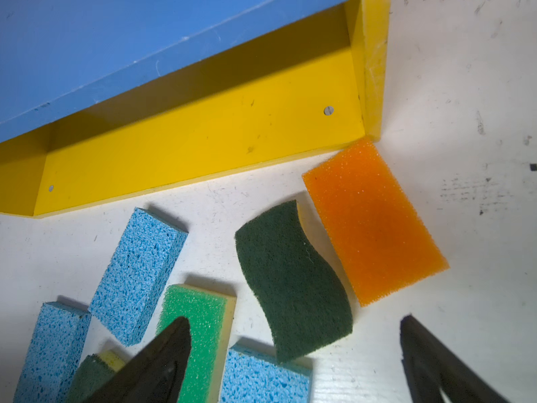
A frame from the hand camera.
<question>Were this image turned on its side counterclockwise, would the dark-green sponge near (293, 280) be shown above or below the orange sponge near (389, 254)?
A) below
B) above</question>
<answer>A)</answer>
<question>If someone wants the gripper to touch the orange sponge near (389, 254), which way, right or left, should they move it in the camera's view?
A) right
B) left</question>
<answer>A)</answer>
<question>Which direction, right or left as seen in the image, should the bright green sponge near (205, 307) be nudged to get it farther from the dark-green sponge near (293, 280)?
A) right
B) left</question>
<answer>B)</answer>
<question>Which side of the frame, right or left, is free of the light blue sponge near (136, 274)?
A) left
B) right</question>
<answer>B)</answer>
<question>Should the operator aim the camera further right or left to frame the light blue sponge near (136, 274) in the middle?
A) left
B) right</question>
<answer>A)</answer>
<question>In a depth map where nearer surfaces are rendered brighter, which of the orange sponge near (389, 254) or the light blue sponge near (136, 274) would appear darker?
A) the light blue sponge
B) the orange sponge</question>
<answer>A)</answer>
